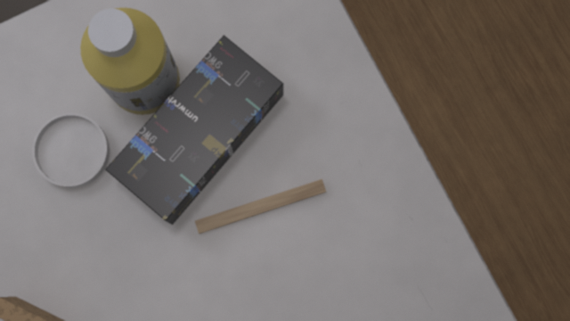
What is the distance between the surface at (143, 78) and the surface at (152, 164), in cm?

7

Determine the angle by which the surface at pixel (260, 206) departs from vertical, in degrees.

89

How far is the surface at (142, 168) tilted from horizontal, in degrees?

0

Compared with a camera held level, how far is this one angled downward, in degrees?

81

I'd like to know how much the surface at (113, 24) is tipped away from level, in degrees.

0

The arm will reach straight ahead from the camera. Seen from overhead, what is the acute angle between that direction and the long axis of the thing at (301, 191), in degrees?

69

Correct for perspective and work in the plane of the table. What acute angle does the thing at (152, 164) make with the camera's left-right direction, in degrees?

50

